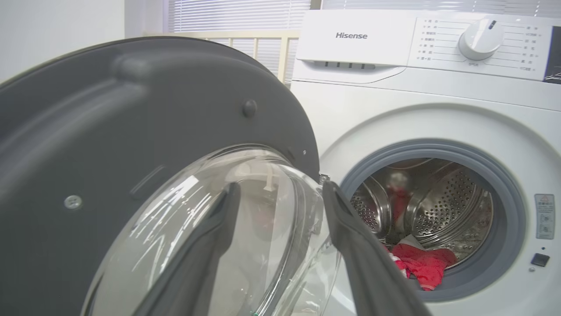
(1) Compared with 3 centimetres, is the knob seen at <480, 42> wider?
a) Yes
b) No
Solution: a
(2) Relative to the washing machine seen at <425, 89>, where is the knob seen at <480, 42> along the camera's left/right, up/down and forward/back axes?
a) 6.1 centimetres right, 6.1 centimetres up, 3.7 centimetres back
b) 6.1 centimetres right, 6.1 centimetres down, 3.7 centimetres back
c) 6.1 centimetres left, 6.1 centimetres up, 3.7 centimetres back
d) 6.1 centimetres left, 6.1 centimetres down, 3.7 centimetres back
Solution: a
